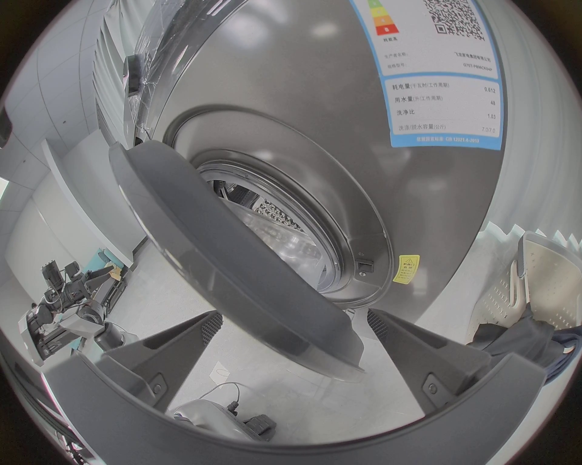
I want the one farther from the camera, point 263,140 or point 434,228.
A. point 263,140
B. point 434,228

A.

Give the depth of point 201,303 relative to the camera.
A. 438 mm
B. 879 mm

B.

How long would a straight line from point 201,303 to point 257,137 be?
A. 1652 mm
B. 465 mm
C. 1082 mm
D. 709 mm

C.

